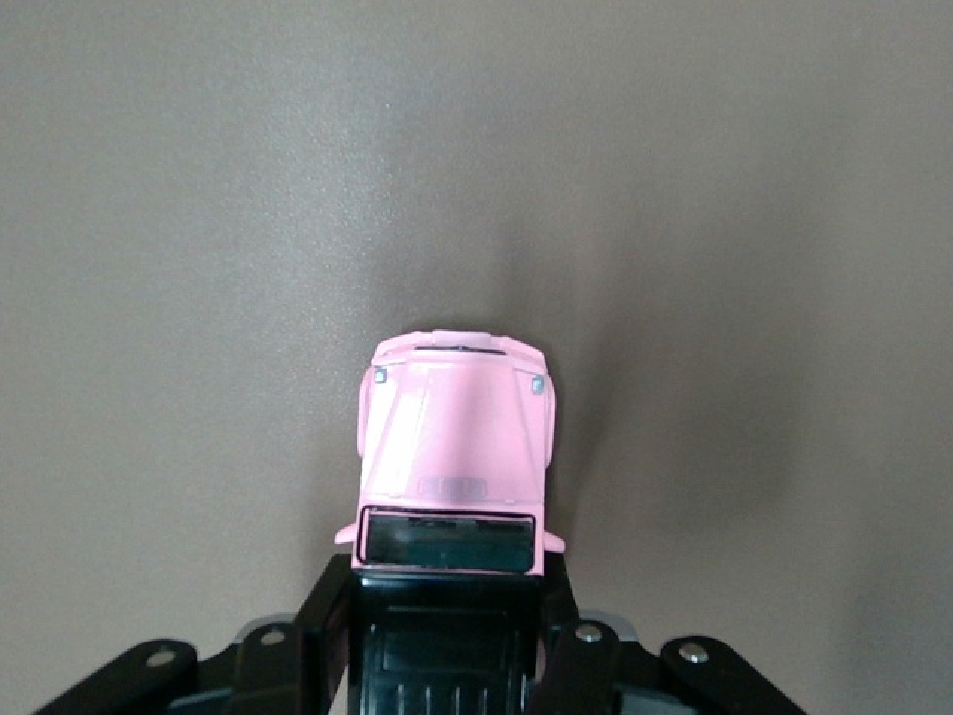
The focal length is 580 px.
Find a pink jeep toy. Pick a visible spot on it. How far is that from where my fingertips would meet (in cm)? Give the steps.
Where the fingertips would meet: pixel (444, 582), depth ≈ 16.4 cm
Pink jeep toy: pixel (457, 405), depth ≈ 13.6 cm
Ahead = object depth - fingertip depth = 13.6 - 16.4 = -2.8 cm
Right of the fingertips ≈ 0.5 cm
Down from the fingertips ≈ -5.2 cm
Total distance = √(ahead² + right² + down²) = √((-2.8)² + 0.5² + (-5.2)²) = 5.9 cm
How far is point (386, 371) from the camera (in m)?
0.140
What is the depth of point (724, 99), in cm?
16.1
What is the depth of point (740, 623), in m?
0.180
